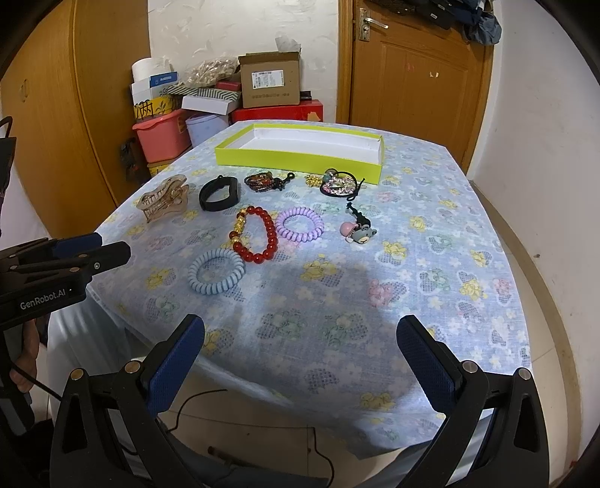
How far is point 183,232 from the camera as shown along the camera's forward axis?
0.248 metres

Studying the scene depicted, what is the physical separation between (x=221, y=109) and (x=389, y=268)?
2.863 feet

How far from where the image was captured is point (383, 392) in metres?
0.129

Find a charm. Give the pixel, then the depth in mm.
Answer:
(358, 231), 231 mm

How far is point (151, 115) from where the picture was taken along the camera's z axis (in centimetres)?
69.8

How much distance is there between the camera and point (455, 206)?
0.281 m

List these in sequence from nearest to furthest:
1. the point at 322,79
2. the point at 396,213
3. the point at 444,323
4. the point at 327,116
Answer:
1. the point at 444,323
2. the point at 396,213
3. the point at 322,79
4. the point at 327,116

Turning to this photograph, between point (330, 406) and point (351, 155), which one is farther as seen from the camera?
point (351, 155)

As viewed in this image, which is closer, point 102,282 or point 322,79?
point 102,282

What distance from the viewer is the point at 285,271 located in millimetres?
206

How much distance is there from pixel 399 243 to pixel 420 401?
16.0 centimetres

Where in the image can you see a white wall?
(544, 150)

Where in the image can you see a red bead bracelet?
(255, 233)

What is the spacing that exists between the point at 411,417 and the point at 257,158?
37.4 cm

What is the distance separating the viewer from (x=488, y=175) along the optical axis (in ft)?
3.315

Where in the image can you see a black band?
(219, 193)

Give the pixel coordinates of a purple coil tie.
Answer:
[299,225]

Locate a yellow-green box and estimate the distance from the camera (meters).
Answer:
(296, 160), 0.324 meters

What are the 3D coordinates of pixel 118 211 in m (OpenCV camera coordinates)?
(-0.296, -0.065, 0.291)

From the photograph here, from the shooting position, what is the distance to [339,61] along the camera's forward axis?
31.04 inches

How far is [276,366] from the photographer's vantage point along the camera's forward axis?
0.476ft

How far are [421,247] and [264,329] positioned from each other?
181 mm

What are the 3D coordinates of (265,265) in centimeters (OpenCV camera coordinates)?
(-3.0, 1.3, 21.1)
